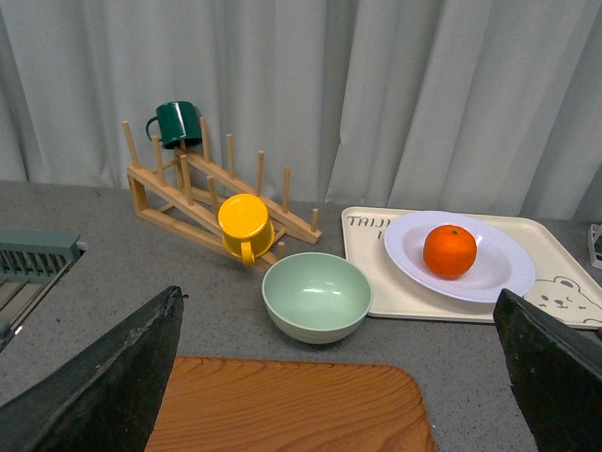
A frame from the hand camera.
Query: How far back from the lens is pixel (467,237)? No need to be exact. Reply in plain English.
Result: I'd say 54 cm.
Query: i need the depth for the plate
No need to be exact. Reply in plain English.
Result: Somewhere near 60 cm.
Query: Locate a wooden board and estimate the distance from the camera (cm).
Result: (283,406), 38 cm
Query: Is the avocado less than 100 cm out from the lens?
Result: No avocado in view, so I can't say.
